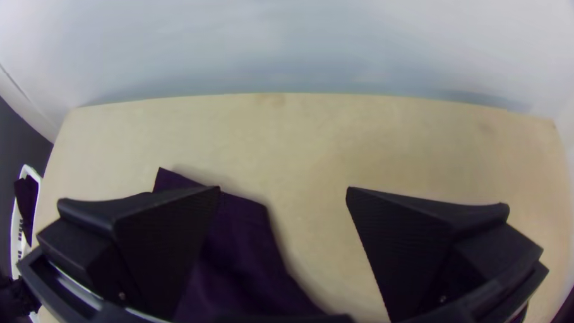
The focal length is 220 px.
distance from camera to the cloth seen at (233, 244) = 19 centimeters.
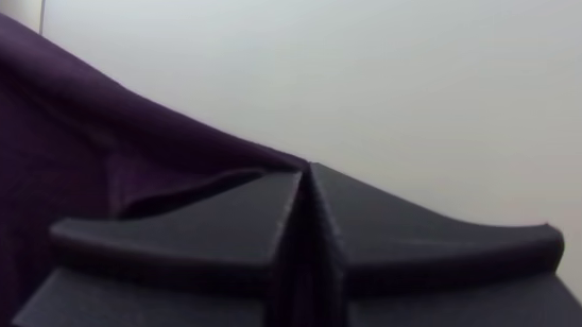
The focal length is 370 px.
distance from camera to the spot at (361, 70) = 59 centimeters.
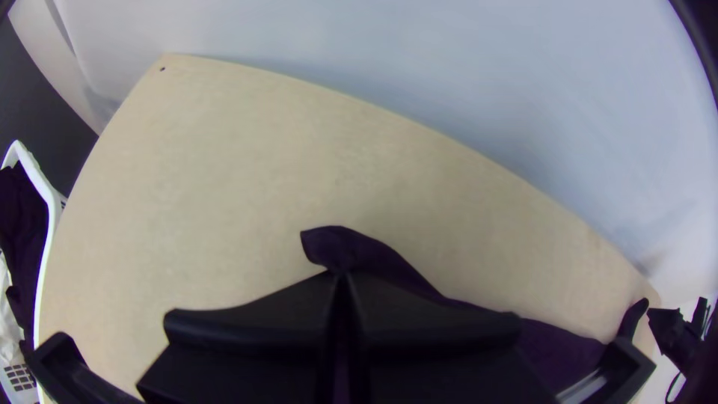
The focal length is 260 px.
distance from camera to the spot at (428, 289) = 16 centimeters.
